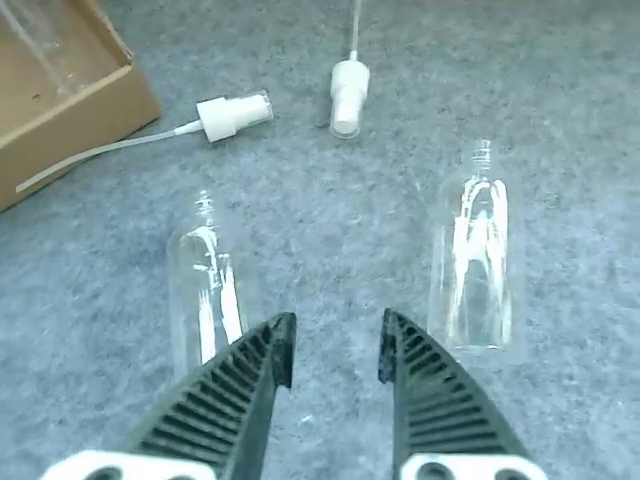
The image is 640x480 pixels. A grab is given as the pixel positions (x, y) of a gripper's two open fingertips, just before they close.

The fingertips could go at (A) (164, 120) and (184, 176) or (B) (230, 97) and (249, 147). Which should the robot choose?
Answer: B

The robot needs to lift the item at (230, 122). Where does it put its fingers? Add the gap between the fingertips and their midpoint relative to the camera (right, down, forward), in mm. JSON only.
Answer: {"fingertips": [[226, 86], [253, 160]], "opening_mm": 59, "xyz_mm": [-55, -71, 271]}

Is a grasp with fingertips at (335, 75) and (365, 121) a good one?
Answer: No

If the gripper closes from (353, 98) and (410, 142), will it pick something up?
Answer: No

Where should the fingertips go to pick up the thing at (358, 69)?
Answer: [[312, 106], [385, 107]]

